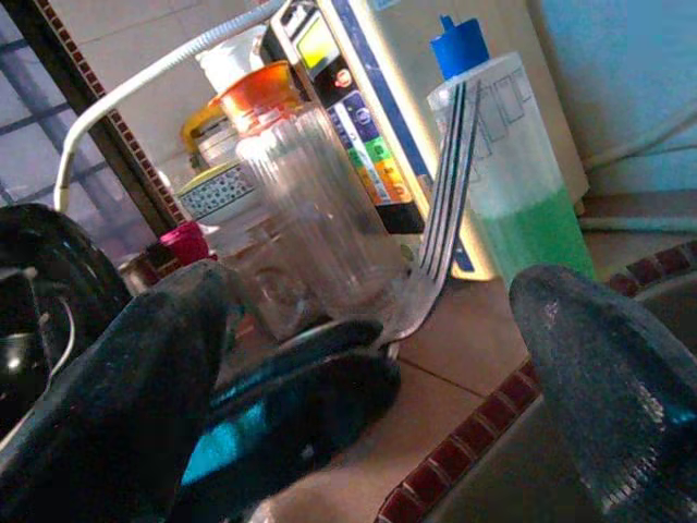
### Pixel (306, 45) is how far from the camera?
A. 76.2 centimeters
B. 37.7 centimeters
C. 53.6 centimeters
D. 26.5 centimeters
B. 37.7 centimeters

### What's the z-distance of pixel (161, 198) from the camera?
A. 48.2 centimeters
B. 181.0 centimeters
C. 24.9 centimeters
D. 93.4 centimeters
D. 93.4 centimeters

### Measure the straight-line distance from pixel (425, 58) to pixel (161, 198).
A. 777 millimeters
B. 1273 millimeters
A. 777 millimeters

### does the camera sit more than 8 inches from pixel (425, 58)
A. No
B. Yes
B. Yes

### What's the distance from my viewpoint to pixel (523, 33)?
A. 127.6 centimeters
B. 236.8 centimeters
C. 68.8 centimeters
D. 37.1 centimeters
D. 37.1 centimeters

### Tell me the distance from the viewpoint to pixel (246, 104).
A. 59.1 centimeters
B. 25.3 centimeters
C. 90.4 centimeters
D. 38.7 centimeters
D. 38.7 centimeters

